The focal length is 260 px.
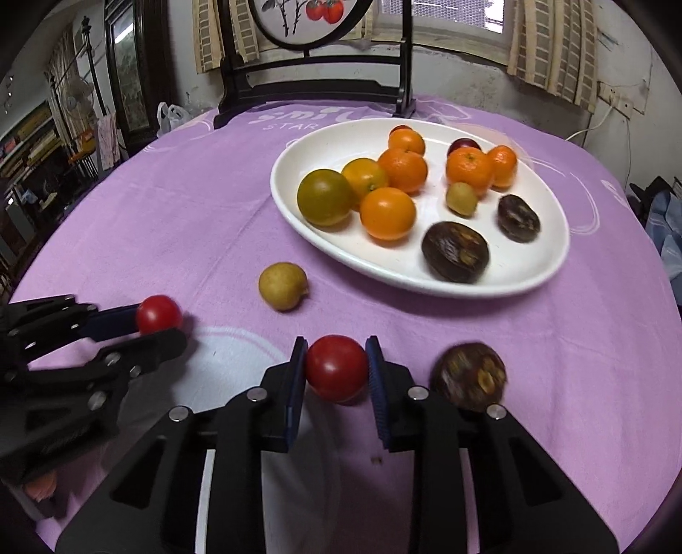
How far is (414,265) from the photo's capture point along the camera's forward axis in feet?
0.527

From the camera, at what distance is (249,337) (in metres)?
0.142

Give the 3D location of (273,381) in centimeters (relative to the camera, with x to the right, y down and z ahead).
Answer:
(-2.3, 3.7, 8.7)

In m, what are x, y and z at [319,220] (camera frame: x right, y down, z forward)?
(-0.012, -0.038, 0.167)

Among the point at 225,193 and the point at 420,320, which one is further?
the point at 225,193

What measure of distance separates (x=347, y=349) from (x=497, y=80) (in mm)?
1055

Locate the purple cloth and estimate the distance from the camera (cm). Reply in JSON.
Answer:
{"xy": [171, 205], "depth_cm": 23.3}

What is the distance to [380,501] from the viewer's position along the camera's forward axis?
0.085 m

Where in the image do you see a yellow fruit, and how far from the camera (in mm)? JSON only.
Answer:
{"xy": [283, 286], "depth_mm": 139}

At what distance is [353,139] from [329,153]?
0.123 feet

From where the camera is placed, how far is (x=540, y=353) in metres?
0.120

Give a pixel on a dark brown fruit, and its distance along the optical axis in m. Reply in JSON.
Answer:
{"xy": [469, 377], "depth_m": 0.101}

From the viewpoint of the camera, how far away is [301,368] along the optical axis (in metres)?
0.098

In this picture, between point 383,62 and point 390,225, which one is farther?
point 383,62

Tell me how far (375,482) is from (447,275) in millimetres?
113

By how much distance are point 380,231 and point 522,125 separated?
0.449 metres

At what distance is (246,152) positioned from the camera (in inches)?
11.33

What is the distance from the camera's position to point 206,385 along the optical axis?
0.407ft

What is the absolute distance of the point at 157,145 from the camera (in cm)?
35.5

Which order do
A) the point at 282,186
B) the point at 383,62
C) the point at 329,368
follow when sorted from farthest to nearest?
the point at 383,62 → the point at 282,186 → the point at 329,368
